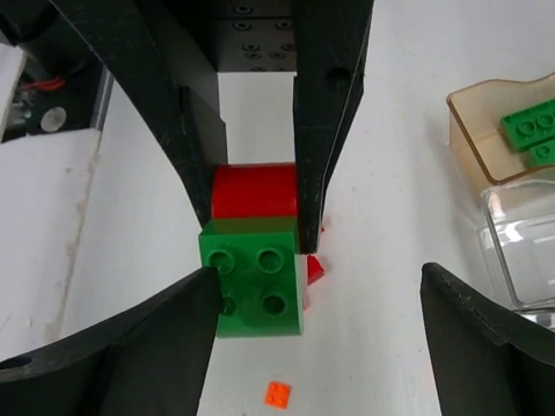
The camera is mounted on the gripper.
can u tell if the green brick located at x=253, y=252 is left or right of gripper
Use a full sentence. To center on the green brick located at x=253, y=252, the arm must translate left.
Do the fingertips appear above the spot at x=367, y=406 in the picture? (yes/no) Yes.
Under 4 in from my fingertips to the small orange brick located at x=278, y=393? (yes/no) no
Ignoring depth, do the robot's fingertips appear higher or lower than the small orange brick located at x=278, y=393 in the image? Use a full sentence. The robot's fingertips are higher in the image.
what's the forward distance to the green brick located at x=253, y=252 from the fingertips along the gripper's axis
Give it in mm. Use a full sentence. The fingertips would draw even with the green brick located at x=253, y=252 after a forward move of 8 mm.
